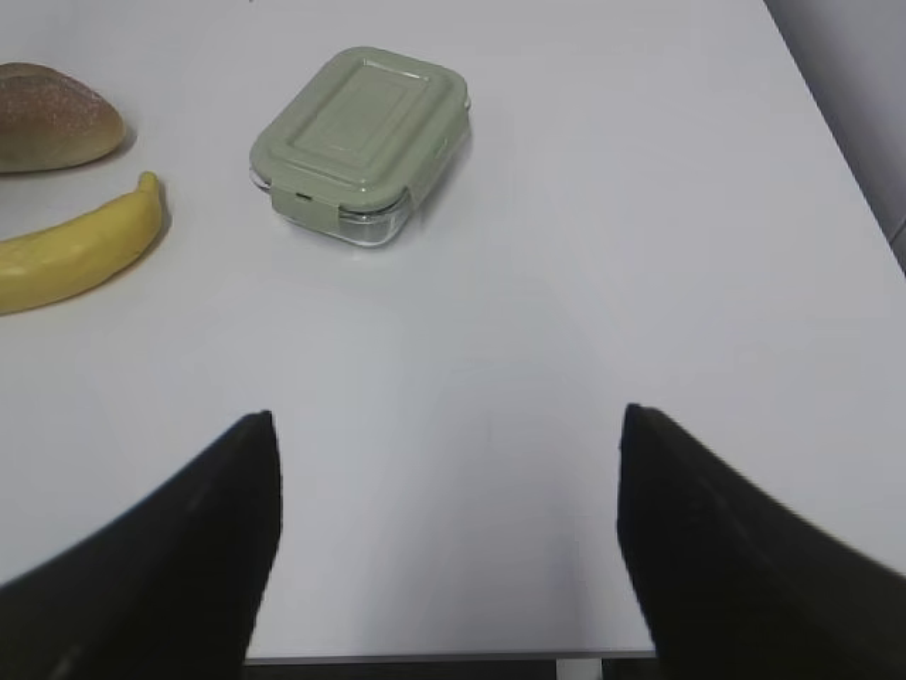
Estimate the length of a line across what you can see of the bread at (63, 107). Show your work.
Physical span ≈ 6.2 cm
Edge pixels: (63, 74), (63, 169)
Span in pixels = 169 - 74 = 95 px
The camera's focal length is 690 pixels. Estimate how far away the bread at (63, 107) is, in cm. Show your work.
Depth = focal length × physical span / span in pixels = 690 × 6.2 / 95 = 45.0 cm
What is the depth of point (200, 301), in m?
0.42
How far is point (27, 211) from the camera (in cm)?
46.1
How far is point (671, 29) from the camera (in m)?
0.58
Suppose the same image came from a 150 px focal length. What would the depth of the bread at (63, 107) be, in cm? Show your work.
Depth = focal length × physical span / span in pixels = 150 × 6.2 / 95 = 9.8 cm
